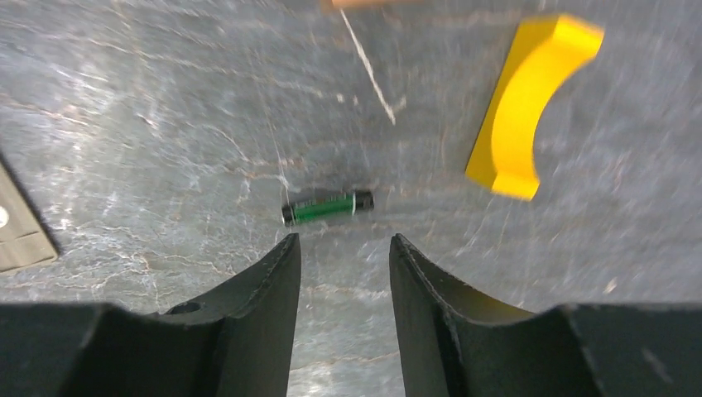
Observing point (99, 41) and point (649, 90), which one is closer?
point (99, 41)

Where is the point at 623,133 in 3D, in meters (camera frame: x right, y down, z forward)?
(0.156, -0.038, 0.201)

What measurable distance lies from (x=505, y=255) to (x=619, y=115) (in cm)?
9.9

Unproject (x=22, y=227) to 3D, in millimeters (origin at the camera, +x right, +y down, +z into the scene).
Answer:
(-132, 11, 143)

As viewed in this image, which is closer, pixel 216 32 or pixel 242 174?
pixel 216 32

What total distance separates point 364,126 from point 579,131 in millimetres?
122

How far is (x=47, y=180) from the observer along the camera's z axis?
141 millimetres

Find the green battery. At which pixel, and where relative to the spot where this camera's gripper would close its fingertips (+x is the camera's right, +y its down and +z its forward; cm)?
[326,206], offset (-0.9, -1.4, 1.9)

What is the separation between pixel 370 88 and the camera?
0.520 ft

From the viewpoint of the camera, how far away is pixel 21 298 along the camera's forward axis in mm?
154

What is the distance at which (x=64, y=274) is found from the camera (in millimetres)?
155

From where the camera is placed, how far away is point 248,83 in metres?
0.146

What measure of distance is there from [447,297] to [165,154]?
12.6 cm

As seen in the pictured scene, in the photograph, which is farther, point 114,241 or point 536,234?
point 536,234

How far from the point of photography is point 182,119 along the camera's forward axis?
0.475ft

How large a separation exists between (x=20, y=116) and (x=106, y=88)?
0.032m

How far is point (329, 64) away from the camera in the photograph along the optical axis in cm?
15.1

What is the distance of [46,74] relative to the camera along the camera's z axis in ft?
0.423
